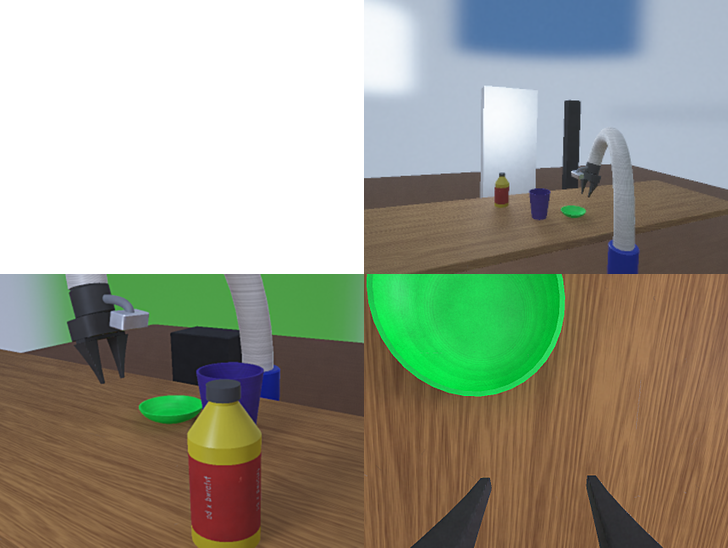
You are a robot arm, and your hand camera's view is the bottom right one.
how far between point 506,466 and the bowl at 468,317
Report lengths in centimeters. ~10.6 centimeters
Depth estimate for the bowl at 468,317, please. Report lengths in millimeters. ~139 millimeters
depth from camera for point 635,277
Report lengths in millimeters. ~144 millimeters
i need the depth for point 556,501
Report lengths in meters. ~0.163 meters
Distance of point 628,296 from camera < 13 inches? Yes
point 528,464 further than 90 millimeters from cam Yes
